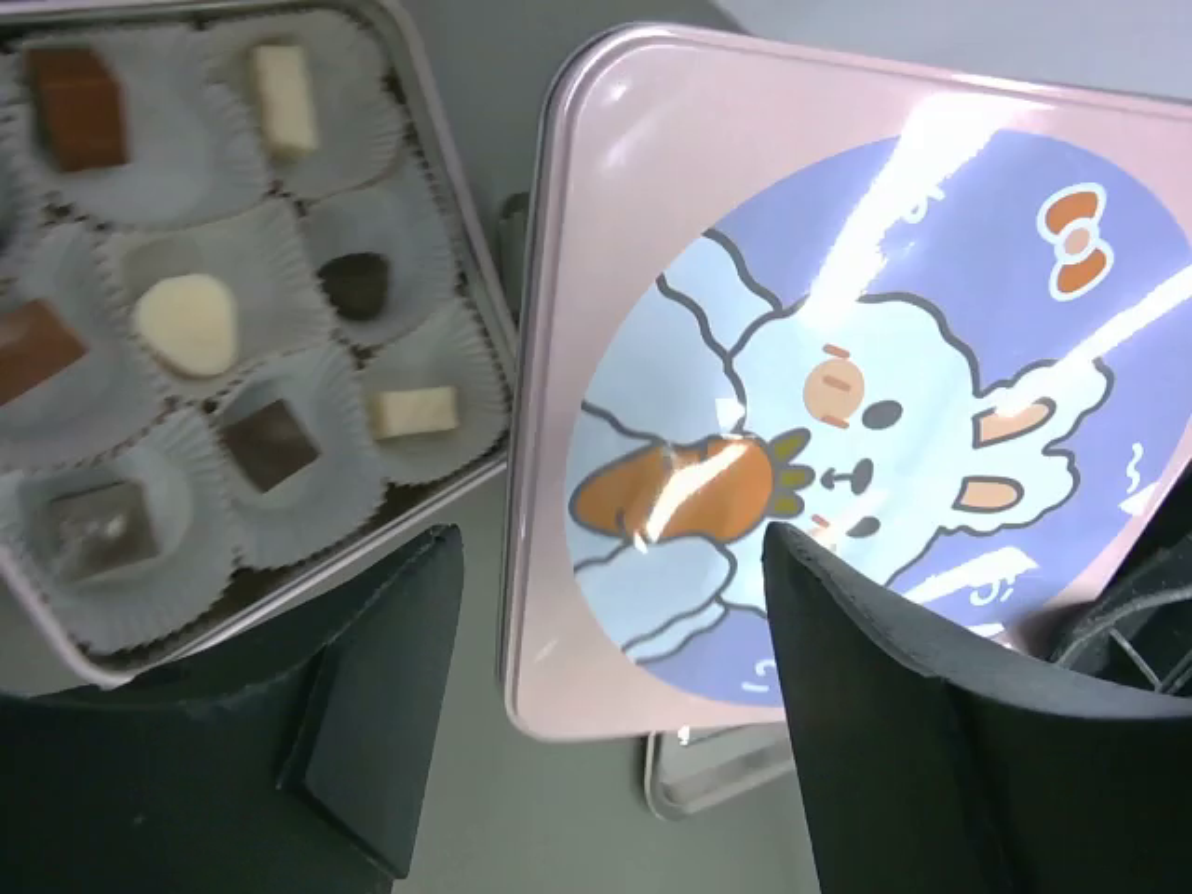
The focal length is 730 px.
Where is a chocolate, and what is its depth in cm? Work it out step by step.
Position in the image: (187, 321)
Opposite edges: (185, 276), (185, 375)
Size in the image = 375 - 276 = 99 px
Real size ~ 3.4 cm
Distance from the camera = focal length * real size / size in the image = 730 * 3.4 / 99 = 25.1 cm
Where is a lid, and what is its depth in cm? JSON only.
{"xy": [857, 392], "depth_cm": 16.5}
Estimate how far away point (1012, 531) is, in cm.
19.4
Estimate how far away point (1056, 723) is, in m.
0.05
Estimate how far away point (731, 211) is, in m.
0.14
